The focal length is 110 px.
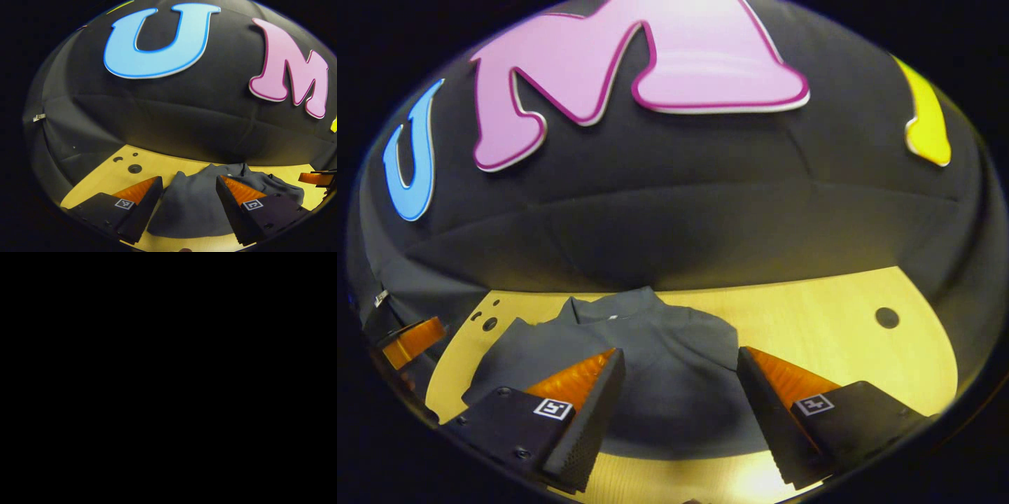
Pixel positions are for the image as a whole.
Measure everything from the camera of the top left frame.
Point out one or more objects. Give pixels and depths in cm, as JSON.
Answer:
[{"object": "grey garment", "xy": [190, 206], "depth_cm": 22.3}, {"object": "wooden worktop", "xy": [113, 174], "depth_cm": 34.2}]

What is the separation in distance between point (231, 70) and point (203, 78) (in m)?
0.068

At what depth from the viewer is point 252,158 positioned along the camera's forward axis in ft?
1.026

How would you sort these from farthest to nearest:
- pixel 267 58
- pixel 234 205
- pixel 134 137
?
1. pixel 134 137
2. pixel 267 58
3. pixel 234 205

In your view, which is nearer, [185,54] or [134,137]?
[185,54]

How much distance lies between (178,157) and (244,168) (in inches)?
10.69

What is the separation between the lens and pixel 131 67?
26.0cm

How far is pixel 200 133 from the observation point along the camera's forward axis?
32.0 centimetres

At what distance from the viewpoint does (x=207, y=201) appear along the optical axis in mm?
233

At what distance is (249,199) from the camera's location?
0.189ft

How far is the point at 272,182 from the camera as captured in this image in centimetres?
21.5

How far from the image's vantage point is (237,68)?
0.585 feet

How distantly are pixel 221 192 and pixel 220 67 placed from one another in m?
0.261

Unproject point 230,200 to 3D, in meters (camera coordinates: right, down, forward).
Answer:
(0.052, 0.077, 0.067)

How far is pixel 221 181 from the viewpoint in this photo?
0.369 feet

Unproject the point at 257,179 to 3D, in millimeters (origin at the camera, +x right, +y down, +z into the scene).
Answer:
(318, 229, 271)

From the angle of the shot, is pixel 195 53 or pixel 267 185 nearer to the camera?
pixel 195 53

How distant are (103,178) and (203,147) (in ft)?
1.261
